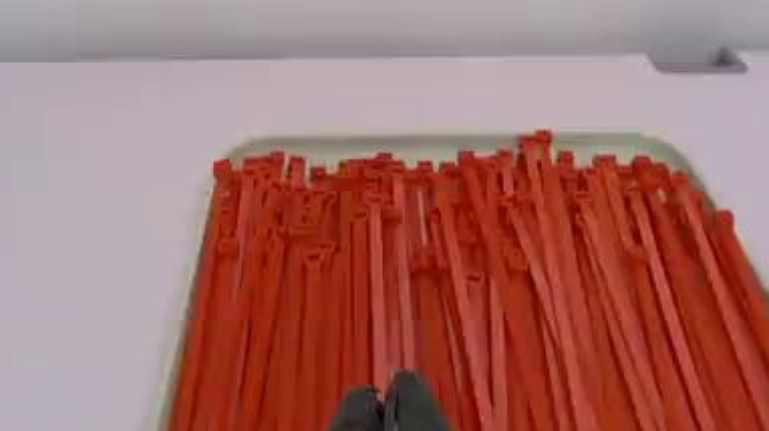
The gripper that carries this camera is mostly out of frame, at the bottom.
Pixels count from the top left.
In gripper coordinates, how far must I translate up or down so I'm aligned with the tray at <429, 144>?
Go 13.4 centimeters down.
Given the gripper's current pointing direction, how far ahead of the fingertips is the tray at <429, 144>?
I'd say 33.9 centimeters.
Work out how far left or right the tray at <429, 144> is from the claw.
Just about 2.6 centimeters right.
